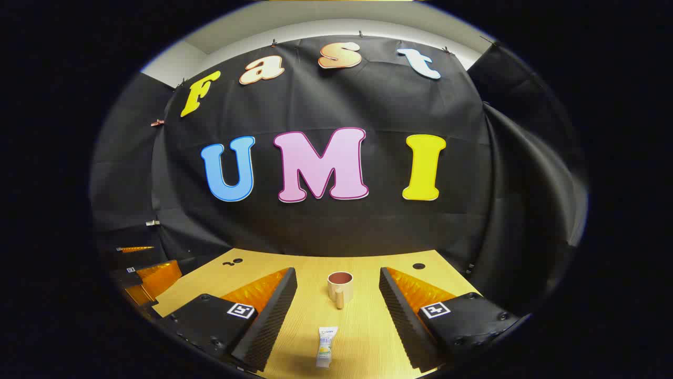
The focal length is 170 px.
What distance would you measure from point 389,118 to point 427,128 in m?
0.166

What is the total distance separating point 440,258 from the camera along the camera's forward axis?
0.592 metres

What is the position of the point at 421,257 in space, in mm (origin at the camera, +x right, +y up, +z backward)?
(374, -313, -640)

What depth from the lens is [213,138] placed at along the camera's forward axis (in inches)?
23.27

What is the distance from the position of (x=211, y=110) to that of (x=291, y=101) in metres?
0.427

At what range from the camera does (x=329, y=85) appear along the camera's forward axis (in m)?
0.555

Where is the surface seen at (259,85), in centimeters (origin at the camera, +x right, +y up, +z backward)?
(-34.8, 55.2, -55.0)

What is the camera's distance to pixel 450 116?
0.539 m

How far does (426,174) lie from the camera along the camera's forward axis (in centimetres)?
61.1

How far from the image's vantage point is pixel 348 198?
0.652 meters

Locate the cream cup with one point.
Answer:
[342, 283]

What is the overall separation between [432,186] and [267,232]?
767 millimetres

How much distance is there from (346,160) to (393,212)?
30.1 centimetres

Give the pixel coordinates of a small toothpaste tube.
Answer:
[326,346]

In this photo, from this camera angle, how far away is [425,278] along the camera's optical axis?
0.477m

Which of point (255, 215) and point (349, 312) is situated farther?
point (255, 215)

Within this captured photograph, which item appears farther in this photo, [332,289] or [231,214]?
[231,214]

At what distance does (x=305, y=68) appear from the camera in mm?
535
